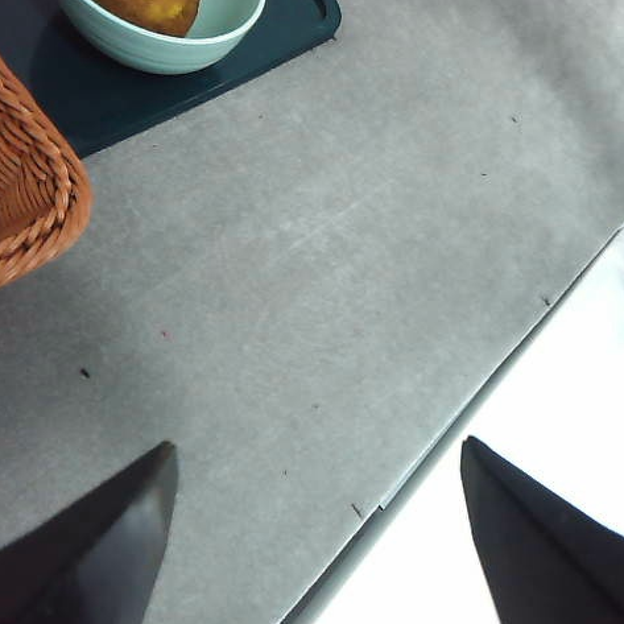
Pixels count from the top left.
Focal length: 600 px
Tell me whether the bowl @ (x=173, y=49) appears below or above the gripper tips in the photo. above
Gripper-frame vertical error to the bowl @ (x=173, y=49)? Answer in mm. 90 millimeters up
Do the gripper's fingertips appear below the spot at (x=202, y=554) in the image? no
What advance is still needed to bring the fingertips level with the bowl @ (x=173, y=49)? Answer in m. 0.240 meters
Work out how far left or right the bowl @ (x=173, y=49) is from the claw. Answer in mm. 79 millimeters to the left
